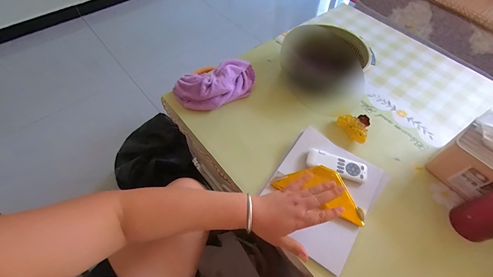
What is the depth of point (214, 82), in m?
0.614
